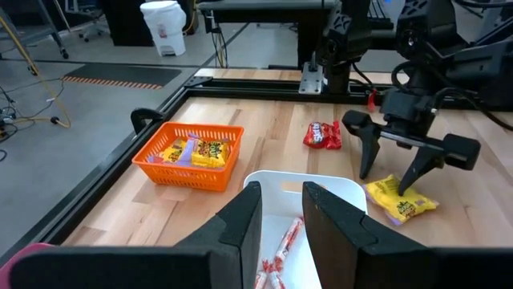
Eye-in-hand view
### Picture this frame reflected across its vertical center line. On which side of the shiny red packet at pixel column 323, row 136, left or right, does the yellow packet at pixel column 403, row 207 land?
left

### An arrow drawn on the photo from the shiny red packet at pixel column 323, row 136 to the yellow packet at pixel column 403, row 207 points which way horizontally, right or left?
right

